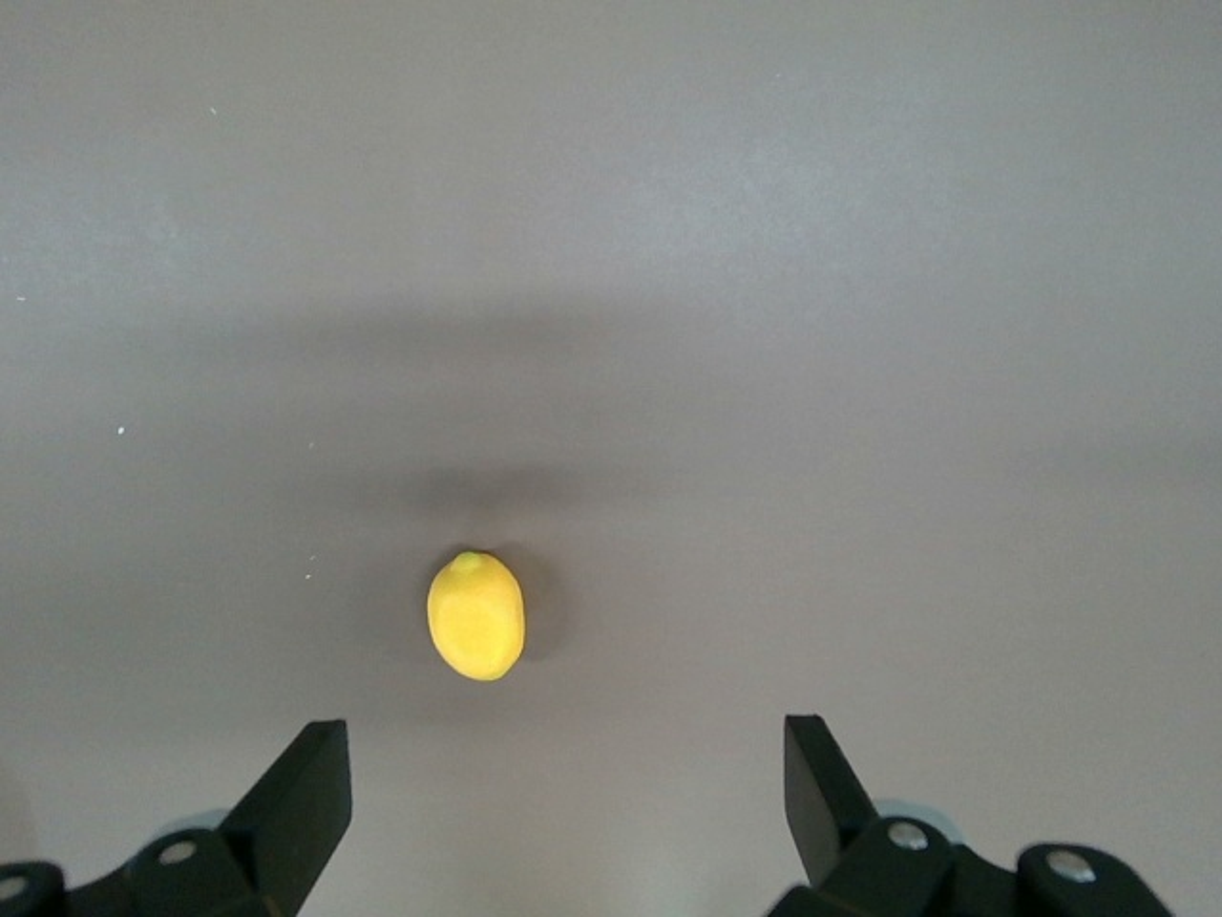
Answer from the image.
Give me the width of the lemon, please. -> I'd put it at 6.5 cm.
